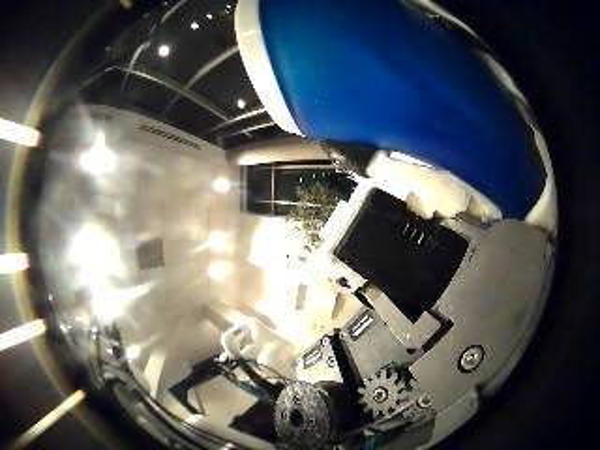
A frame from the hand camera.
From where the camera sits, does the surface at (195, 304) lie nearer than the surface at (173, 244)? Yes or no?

No.

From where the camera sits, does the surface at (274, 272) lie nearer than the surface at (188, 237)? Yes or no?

No.

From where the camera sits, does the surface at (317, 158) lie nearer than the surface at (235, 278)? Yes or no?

Yes.

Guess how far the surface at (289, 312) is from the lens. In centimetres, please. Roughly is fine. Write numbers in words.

Three hundred fifty-six centimetres.

